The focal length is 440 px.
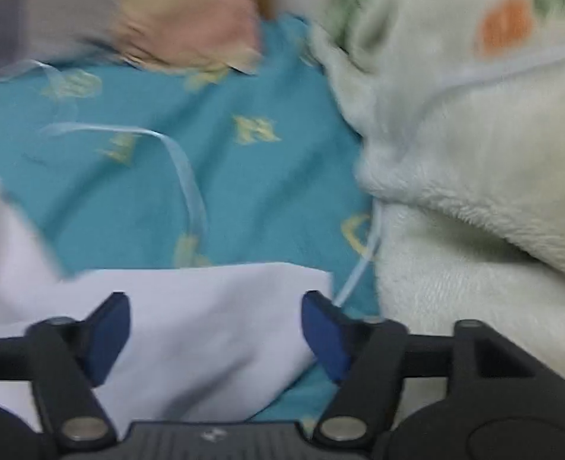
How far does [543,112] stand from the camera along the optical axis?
142 mm

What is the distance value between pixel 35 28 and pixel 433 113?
672mm

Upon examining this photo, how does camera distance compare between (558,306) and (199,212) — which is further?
(199,212)

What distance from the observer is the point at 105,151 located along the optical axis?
40.8cm

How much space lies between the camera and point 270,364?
0.766 ft

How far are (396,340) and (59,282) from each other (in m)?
0.25

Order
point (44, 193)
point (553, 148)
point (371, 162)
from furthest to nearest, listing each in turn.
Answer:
point (44, 193), point (371, 162), point (553, 148)

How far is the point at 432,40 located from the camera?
23.5 cm

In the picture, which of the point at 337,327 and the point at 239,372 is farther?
the point at 239,372

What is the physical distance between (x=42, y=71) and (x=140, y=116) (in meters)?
0.26

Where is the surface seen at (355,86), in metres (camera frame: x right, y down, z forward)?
(0.078, -0.146, 0.437)

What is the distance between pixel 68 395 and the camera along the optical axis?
0.06 metres

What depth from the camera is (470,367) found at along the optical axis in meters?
0.07

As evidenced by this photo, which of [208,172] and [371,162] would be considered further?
[208,172]

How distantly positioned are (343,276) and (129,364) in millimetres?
155

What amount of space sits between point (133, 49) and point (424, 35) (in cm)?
51.2

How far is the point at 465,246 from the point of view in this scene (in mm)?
173

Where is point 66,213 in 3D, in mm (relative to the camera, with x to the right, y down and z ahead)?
(-182, -13, 342)

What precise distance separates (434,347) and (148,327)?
0.17 meters

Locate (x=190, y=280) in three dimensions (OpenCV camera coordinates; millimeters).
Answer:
(-52, 29, 248)

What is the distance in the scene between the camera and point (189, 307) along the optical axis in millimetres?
234

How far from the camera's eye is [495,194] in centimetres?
15.3

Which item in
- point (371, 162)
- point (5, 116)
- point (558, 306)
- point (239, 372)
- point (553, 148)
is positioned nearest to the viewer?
point (558, 306)
